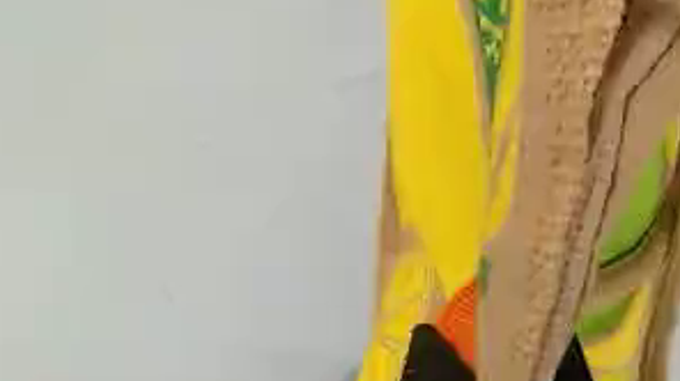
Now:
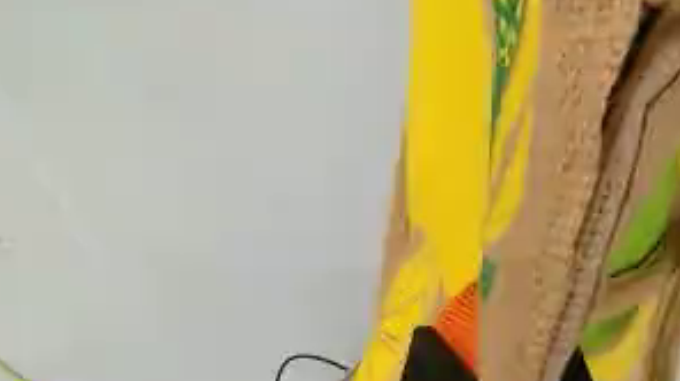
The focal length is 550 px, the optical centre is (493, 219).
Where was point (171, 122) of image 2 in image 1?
[19, 187]
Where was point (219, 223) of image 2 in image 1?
[92, 307]
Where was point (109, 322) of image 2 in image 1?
out of view
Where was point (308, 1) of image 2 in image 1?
[175, 25]
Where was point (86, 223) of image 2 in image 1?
out of view
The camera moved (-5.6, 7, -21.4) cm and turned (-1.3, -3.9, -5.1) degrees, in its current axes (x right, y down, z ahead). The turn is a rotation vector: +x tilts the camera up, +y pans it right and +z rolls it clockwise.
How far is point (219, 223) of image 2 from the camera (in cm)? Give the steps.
Same point in image 1: (92, 307)
Lens distortion: small
With the camera's turn undone = (92, 307) rotated by (1.3, 3.9, 5.1) degrees = (142, 258)
Parallax in x = 142 - 219 = -77 px
Pixels from centre = 142 - 493 = -351 px
Depth = (focal length * move right - pixels from centre * move ahead) / parallax = (550 * (-5.6) - (-351) * (-21.4)) / (-77) = (-3080 - 7511.4) / (-77) = -10591.4 / (-77) = 137.6 cm
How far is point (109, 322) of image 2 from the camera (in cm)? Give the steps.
Same point in image 1: out of view, so can't triangulate
Depth by eye ~ 147.4 cm
